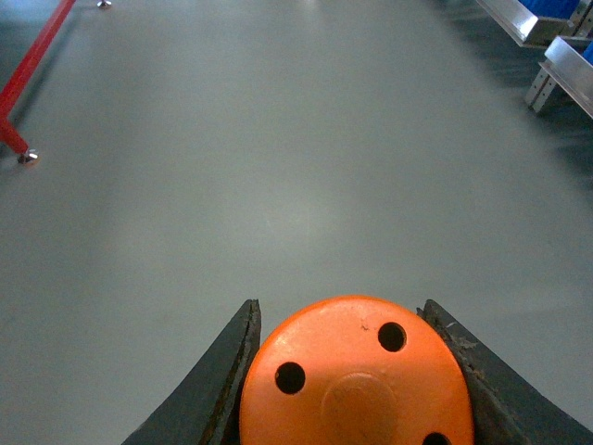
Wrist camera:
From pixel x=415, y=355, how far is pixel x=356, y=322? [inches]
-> 0.5 inches.
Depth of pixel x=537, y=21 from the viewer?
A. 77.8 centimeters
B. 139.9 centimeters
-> B. 139.9 centimeters
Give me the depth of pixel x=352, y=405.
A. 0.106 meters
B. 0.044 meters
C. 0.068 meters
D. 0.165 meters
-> C. 0.068 meters
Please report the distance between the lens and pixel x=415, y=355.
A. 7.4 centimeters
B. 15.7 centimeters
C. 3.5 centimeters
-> A. 7.4 centimeters
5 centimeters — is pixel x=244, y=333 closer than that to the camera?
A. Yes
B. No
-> B. No
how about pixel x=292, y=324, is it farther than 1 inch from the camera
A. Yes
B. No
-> A. Yes
